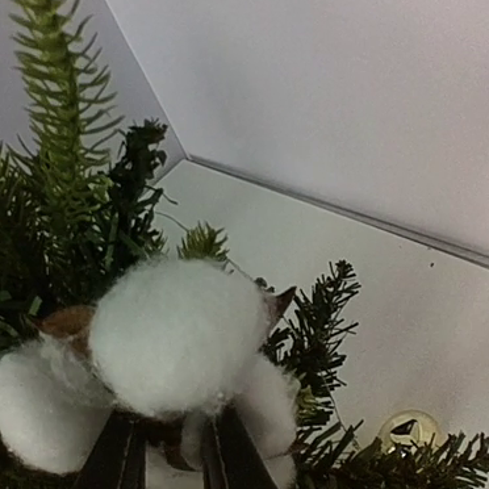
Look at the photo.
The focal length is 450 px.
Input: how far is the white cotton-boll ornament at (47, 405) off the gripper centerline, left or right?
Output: 2.8 centimeters left.
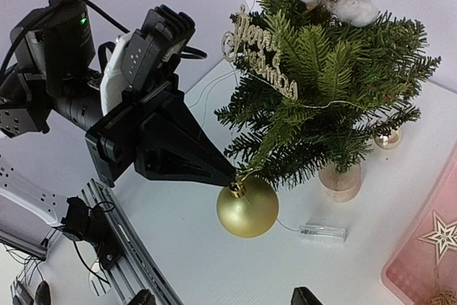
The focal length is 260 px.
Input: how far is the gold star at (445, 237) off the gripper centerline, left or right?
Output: 35.4 centimeters right.
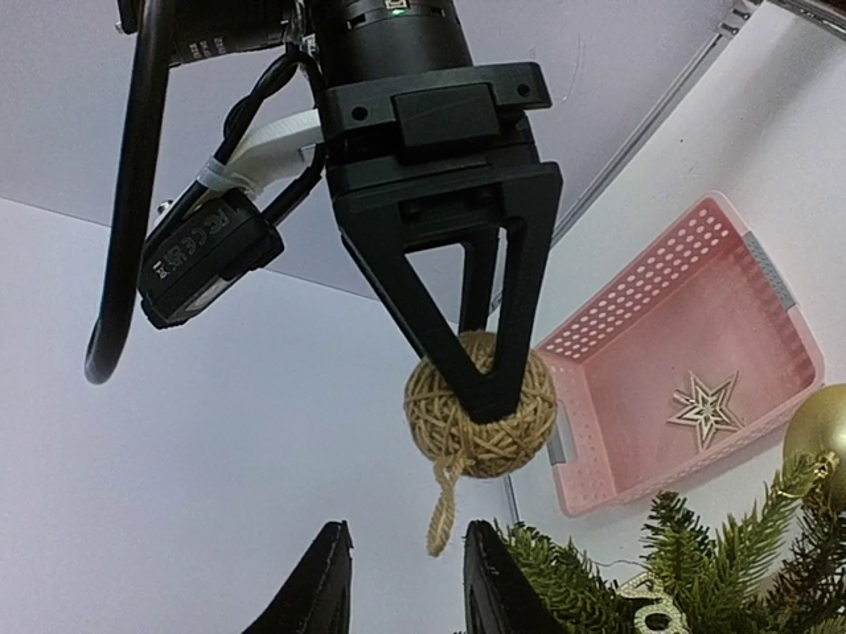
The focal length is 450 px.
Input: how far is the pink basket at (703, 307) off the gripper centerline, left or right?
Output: 30.7 centimeters right.
